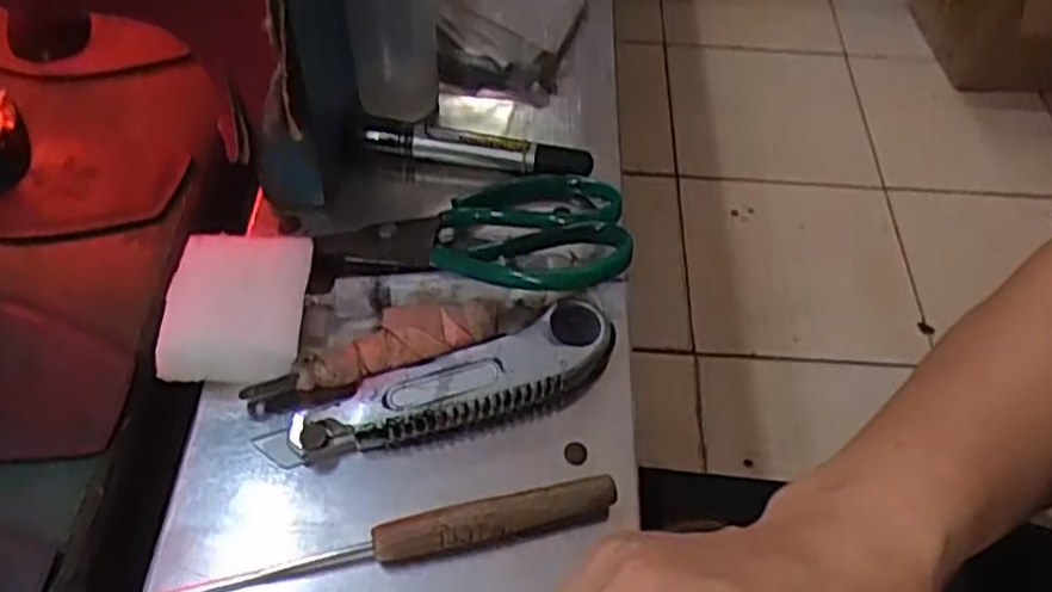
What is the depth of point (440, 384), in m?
0.374
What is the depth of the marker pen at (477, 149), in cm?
49.2
